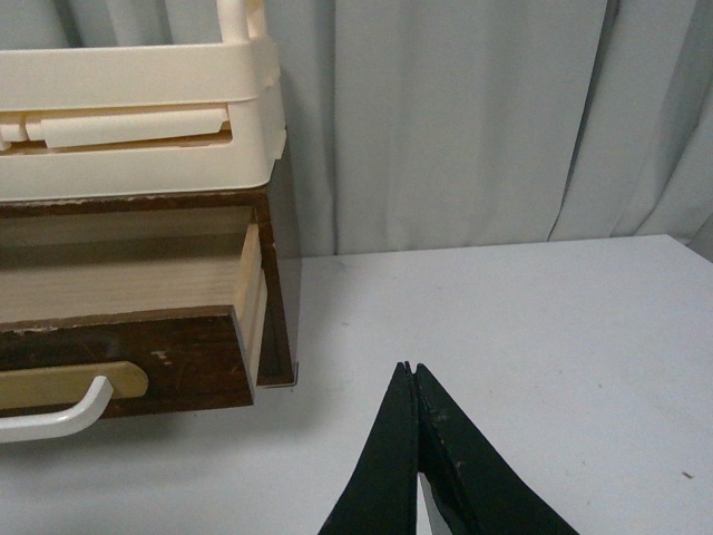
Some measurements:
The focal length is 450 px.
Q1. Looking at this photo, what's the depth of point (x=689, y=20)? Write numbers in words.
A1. Fifty-three centimetres

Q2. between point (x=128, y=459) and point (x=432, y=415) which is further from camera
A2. Point (x=128, y=459)

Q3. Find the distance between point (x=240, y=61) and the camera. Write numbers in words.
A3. Thirty-one centimetres

